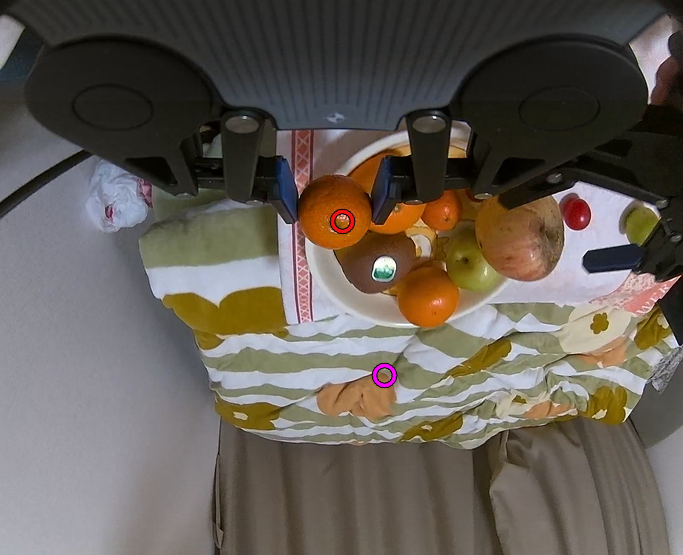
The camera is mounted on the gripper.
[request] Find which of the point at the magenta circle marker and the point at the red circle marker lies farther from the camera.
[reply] I think the point at the magenta circle marker.
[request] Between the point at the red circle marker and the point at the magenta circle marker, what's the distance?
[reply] Roughly 71.7 centimeters in a straight line.
